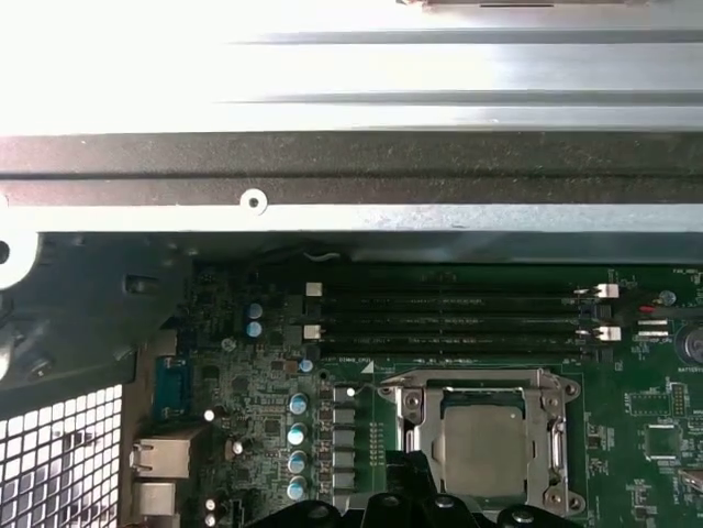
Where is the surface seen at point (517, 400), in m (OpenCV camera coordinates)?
(0.082, 0.065, 0.214)

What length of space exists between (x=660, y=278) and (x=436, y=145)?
0.683ft

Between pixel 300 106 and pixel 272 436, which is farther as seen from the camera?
pixel 300 106

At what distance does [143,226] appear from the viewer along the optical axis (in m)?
0.08

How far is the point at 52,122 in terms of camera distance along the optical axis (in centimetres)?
25.9

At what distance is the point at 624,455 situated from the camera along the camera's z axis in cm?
21.6

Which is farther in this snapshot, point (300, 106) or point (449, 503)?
point (300, 106)

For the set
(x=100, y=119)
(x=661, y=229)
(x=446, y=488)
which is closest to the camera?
(x=661, y=229)

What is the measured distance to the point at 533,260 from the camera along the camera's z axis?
0.718 feet

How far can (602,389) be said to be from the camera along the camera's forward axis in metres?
0.22

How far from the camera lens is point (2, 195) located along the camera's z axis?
3.21 inches

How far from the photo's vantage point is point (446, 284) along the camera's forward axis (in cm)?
22.5

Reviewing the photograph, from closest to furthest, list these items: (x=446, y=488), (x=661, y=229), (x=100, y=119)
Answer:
(x=661, y=229) < (x=446, y=488) < (x=100, y=119)

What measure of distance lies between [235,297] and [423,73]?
0.17 metres

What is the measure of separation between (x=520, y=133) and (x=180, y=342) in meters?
0.19

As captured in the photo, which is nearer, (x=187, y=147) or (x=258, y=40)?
(x=187, y=147)

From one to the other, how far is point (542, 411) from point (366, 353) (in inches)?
3.57

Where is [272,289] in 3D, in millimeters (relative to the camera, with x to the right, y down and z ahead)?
(-41, 11, 228)

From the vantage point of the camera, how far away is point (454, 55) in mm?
260

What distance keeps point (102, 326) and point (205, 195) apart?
81mm

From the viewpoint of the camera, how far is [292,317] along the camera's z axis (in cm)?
22.5

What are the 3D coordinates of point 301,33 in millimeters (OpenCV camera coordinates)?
(-31, -144, 264)

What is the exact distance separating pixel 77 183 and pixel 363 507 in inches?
3.56
